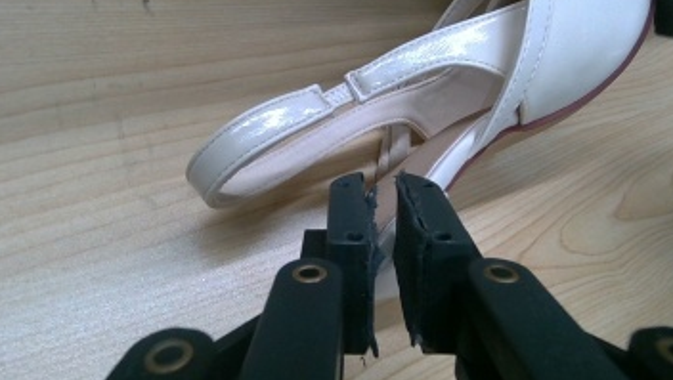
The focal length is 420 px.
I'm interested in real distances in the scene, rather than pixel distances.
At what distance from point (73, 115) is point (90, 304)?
0.072 meters

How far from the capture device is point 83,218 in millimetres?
139

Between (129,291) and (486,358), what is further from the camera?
(129,291)

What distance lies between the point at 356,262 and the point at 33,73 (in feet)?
0.511

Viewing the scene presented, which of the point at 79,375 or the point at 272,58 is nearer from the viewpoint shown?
the point at 79,375

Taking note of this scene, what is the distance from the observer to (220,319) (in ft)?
0.444

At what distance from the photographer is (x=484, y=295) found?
0.066 meters

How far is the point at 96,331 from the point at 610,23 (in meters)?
0.188

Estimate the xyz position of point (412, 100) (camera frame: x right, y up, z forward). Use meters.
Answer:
(0.026, 0.031, 0.143)

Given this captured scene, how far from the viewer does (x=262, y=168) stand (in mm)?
133

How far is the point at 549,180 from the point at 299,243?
0.429ft

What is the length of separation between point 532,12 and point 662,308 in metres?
0.157

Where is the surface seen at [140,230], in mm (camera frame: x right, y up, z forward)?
(-67, -14, 142)

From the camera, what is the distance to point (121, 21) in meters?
0.180

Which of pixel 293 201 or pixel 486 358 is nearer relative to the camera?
pixel 486 358

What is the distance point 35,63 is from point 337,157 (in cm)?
12.4

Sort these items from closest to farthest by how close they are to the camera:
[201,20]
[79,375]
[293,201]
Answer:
[79,375], [293,201], [201,20]

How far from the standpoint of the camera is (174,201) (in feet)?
0.492

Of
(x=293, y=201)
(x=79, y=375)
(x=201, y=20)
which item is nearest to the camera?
(x=79, y=375)

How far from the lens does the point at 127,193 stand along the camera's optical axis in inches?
5.76

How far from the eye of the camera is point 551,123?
0.150 metres

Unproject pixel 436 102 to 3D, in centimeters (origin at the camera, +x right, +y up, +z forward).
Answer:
(3.5, 3.0, 14.3)

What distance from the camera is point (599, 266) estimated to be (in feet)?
0.610
